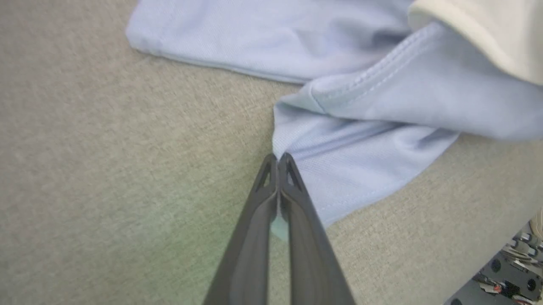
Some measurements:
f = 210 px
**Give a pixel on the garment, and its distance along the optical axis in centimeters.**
(382,127), 12.2 centimetres

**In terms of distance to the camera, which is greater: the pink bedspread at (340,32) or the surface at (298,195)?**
Not in the image.

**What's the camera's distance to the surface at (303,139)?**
11.6 centimetres.

